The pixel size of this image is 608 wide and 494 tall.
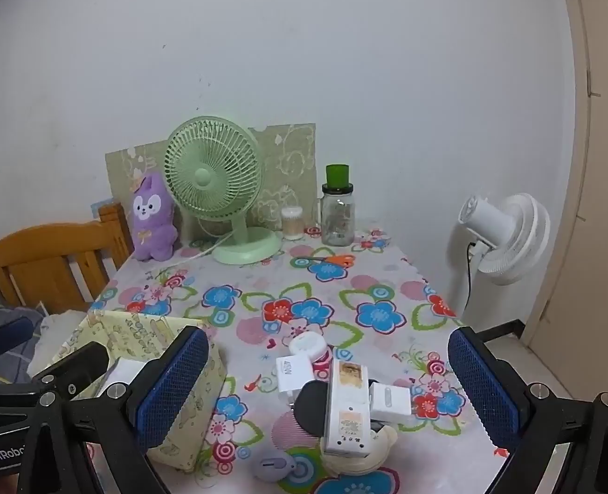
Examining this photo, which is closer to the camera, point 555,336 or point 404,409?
point 404,409

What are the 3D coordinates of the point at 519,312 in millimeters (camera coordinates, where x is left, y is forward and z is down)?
(-1070, 1116, 337)

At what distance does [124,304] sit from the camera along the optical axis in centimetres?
50.8

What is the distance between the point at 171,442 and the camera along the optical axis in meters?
0.198

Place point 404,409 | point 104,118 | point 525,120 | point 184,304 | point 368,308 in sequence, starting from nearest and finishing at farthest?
point 404,409 → point 368,308 → point 184,304 → point 104,118 → point 525,120

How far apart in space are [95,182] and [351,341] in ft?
2.670

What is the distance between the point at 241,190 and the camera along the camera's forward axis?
0.534 metres

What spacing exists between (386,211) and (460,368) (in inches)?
29.99

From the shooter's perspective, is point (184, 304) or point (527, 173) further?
point (527, 173)

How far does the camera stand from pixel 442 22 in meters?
0.565

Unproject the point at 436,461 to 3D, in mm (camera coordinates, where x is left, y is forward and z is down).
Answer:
(-132, 214, 226)

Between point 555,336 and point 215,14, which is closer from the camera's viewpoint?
point 215,14

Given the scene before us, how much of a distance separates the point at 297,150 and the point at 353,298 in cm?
42.1

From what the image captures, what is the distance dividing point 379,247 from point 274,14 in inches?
25.78

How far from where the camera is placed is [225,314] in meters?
0.474

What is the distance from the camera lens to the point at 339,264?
0.603 meters

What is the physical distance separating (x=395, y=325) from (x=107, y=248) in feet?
2.751

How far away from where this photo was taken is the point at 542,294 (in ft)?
3.275

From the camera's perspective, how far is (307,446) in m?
0.256

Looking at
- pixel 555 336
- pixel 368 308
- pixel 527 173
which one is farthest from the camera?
pixel 555 336

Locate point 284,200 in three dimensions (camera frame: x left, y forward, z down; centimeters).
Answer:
(5.4, 77.3, -12.7)

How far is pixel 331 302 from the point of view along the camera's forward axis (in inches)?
19.31

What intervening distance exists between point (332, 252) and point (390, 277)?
0.160 metres
